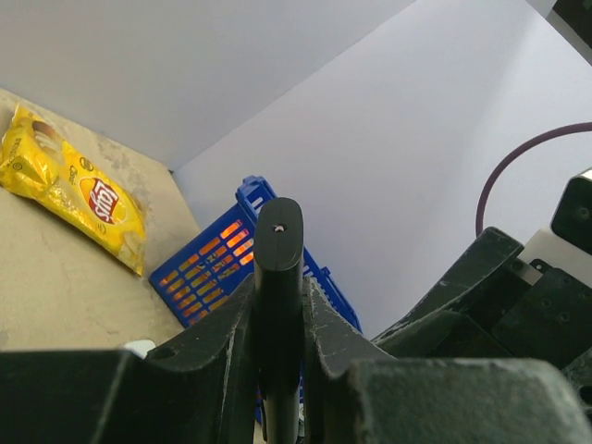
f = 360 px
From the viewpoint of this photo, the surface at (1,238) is 14.5 in away.
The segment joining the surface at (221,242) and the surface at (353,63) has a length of 24.4 in.
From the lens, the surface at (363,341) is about 3.3 in away.
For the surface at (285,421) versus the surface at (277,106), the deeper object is the surface at (277,106).
